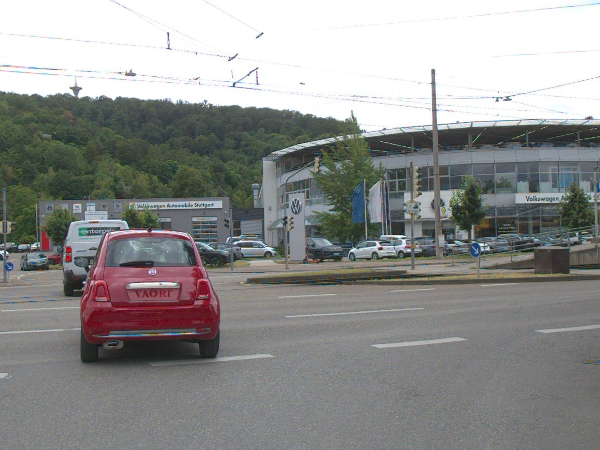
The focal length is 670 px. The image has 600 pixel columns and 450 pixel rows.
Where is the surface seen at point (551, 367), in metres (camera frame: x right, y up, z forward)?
(2.92, -1.58, 7.87)

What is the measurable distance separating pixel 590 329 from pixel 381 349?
388cm

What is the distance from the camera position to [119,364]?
24.5ft

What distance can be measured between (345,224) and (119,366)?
6203cm

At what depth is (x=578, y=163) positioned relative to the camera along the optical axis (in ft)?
239

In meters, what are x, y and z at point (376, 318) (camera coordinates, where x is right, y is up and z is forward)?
(1.33, -1.55, 11.66)

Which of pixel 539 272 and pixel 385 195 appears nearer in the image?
pixel 539 272

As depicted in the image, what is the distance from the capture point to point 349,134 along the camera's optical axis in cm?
7063

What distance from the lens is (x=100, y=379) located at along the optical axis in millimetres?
6855

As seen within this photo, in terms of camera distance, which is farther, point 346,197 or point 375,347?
point 346,197

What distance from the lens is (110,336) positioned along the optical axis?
700 centimetres

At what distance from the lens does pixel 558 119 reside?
2849 inches

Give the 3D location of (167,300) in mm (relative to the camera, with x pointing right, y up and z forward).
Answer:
(-1441, -784, 7206)

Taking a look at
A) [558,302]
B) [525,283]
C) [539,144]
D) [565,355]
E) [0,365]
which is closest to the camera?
[0,365]

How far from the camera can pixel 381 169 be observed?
7104 cm

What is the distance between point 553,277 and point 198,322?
49.3 feet

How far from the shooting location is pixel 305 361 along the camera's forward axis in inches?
311

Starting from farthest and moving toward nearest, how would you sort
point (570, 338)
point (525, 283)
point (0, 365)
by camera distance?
point (525, 283) → point (570, 338) → point (0, 365)

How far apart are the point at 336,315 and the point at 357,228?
186 ft

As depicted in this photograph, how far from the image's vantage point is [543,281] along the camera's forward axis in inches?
760

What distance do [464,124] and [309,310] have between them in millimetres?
61741

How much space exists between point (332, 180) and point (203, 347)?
6225cm

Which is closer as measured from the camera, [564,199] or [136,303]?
[136,303]
